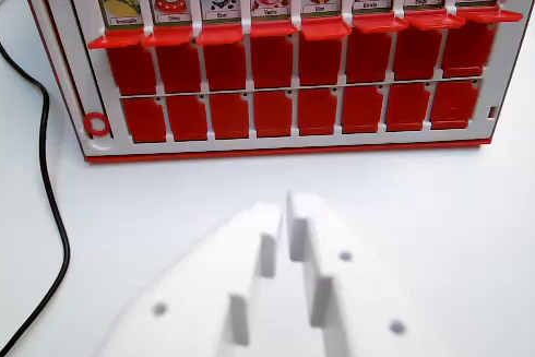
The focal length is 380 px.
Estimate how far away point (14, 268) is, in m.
0.28
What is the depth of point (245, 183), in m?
0.29
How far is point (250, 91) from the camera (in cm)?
26.4
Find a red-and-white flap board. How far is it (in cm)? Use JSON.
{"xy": [67, 76], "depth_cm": 26.2}
